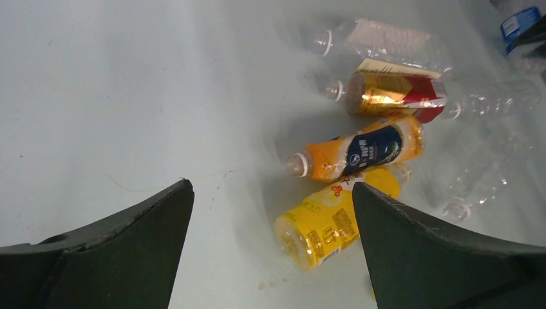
If the screen darkens row by row starting at the top, which of the gold-and-red bottle located at 393,93 or the yellow bottle located at 328,222 goes dark first? -> the gold-and-red bottle
Suppose the gripper picks items starting from the bottom of the frame and working up. Which of the gold-and-red bottle located at 393,93 or the yellow bottle located at 328,222 does it pick first? -> the yellow bottle
